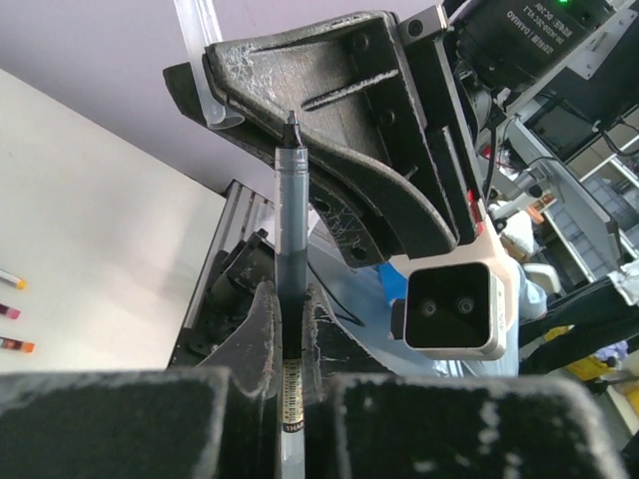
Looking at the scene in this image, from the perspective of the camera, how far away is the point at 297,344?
92 millimetres

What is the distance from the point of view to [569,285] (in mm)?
4194

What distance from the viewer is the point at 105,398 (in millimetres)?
32

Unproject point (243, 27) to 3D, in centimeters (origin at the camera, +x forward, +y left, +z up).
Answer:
(68.2, 12.3, 34.1)

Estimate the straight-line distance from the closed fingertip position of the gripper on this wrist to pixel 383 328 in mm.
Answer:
722

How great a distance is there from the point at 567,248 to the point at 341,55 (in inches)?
189.29

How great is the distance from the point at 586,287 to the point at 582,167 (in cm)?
256.1

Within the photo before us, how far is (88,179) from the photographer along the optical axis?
62.8 centimetres

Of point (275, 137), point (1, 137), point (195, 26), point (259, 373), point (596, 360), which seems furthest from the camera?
point (596, 360)

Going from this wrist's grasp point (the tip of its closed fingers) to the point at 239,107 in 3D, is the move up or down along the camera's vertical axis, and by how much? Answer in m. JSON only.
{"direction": "up", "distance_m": 0.056}

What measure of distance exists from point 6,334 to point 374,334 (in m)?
0.583

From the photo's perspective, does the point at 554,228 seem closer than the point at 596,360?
No

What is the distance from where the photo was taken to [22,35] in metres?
0.684

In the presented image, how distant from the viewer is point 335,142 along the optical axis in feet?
0.478

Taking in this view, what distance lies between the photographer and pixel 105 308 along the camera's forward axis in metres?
0.512

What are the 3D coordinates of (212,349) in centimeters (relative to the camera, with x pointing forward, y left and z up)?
(55.9, 14.2, -14.6)

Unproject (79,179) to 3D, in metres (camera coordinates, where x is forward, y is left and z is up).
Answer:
(0.619, 0.357, 0.090)

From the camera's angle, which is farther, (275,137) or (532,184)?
(532,184)

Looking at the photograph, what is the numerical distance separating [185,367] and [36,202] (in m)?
0.295

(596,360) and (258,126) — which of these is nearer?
(258,126)

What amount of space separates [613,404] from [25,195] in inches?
166.64

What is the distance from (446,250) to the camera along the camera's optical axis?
0.182 m

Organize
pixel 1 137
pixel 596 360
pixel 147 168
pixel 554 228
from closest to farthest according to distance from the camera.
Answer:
pixel 1 137 → pixel 147 168 → pixel 596 360 → pixel 554 228

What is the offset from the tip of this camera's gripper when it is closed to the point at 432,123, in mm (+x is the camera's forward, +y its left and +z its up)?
(31, -55, 67)

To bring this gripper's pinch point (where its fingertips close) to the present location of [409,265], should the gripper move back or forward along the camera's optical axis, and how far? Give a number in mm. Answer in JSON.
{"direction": "forward", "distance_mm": 70}

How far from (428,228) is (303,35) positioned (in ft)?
0.286

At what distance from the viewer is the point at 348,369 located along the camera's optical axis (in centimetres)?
7.8
